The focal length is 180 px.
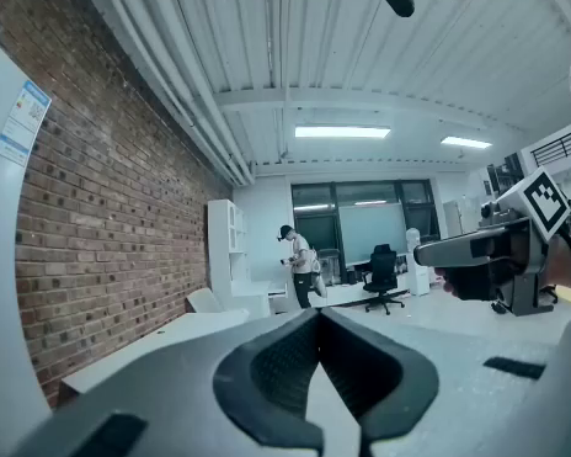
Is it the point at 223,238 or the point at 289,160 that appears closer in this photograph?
the point at 223,238

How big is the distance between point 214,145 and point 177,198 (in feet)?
3.102

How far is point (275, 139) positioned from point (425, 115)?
219.7cm

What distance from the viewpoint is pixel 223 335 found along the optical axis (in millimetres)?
76

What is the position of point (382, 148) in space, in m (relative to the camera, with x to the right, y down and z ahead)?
(1.789, -1.510, 2.999)

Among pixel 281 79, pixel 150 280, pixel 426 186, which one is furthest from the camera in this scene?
pixel 426 186

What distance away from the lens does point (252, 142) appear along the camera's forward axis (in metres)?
2.777

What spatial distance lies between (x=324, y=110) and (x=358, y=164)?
73.33 inches

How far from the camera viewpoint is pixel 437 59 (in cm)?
104.9

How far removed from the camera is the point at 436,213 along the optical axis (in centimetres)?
369.2

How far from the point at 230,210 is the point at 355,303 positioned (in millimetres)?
2799

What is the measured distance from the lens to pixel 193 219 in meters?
2.016

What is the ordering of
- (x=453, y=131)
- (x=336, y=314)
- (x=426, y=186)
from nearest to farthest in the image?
(x=336, y=314) < (x=453, y=131) < (x=426, y=186)

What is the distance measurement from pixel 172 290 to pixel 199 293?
424 millimetres

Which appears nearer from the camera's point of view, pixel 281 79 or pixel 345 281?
pixel 281 79

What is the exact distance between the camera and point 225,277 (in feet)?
7.118

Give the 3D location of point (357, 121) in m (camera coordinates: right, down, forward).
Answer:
(0.986, -1.523, 2.250)

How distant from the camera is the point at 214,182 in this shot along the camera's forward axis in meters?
2.705

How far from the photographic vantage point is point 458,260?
142 mm

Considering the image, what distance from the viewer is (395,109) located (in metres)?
1.672

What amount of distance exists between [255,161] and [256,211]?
0.949 metres

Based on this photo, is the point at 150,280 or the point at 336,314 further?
the point at 150,280

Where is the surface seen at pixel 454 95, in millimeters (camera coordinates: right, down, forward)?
(2135, -1726, 1448)
